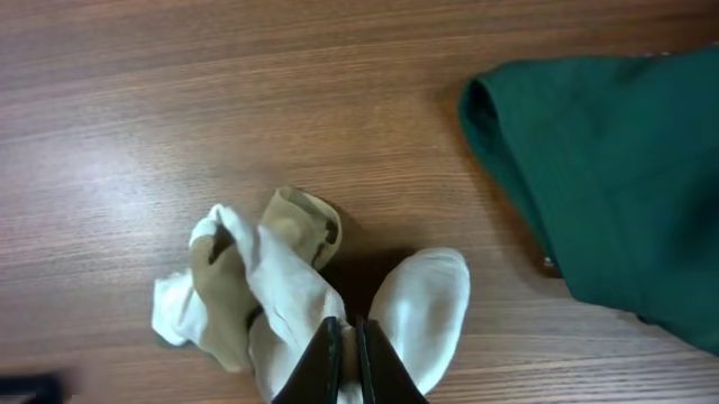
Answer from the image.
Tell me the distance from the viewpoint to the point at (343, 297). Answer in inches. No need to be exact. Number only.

11

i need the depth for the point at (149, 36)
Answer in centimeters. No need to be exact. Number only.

31

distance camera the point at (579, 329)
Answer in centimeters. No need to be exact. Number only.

28

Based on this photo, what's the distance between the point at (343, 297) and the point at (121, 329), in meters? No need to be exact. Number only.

0.19

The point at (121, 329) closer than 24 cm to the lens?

no

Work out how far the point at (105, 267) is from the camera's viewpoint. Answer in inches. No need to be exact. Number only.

12

